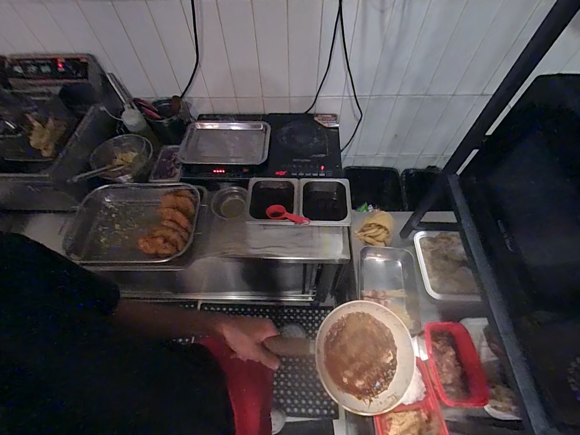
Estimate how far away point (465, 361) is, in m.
0.575
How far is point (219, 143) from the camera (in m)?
0.951
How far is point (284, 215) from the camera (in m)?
0.796
